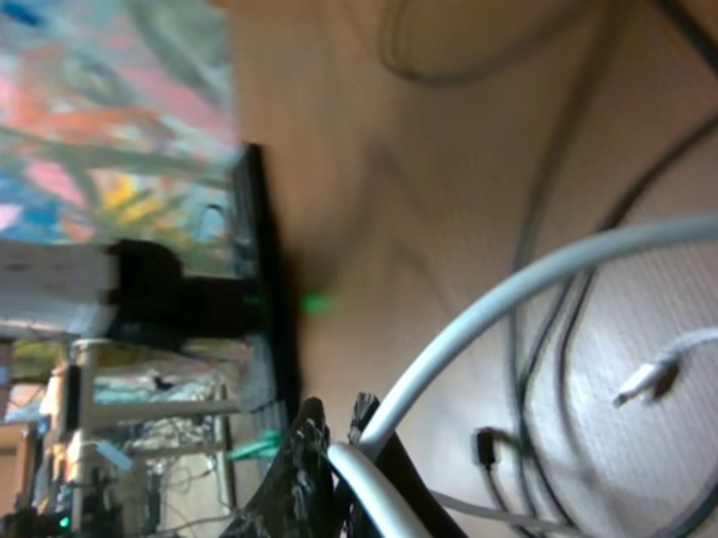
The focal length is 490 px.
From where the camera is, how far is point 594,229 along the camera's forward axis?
9.73 inches

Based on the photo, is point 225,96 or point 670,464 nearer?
point 670,464

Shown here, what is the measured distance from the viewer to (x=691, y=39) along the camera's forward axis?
221mm

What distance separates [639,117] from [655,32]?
0.040 m

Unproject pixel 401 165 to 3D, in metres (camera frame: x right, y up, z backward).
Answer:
(0.032, 0.079, -0.370)

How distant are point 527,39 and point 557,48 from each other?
0.023 meters

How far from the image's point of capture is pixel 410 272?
1.149ft

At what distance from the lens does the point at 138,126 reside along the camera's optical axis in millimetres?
1001

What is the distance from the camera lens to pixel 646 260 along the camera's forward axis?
0.227 meters

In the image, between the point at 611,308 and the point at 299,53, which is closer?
the point at 611,308

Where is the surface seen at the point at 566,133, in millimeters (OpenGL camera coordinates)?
(111, 73, -265)

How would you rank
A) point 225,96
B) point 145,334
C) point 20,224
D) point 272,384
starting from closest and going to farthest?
point 145,334
point 272,384
point 225,96
point 20,224

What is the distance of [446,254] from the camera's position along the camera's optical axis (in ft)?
1.068

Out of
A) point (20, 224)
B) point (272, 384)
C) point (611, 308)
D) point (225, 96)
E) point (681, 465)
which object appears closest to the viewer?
point (681, 465)

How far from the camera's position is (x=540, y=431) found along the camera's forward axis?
0.260 m

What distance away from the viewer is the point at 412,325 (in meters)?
0.344

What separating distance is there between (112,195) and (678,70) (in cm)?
120.1

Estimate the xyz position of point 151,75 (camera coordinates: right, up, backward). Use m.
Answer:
(-0.398, 0.372, -0.905)

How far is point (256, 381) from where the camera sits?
465mm

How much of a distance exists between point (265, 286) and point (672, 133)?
35.9 centimetres

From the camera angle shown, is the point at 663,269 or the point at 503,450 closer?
the point at 663,269

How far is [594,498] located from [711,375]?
79 millimetres

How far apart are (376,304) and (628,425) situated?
7.58 inches
